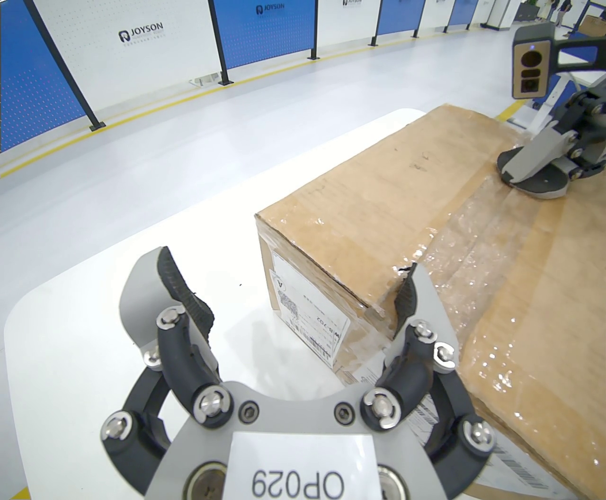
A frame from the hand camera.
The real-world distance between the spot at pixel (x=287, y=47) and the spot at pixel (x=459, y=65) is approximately 7.9 feet.
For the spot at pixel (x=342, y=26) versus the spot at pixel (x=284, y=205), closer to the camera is the spot at pixel (x=284, y=205).
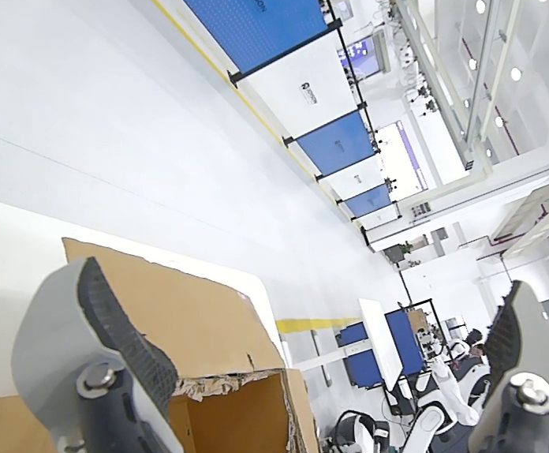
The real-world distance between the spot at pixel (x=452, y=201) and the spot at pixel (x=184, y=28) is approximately 16.6 feet.
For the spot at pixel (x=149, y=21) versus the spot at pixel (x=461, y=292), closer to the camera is the spot at pixel (x=149, y=21).
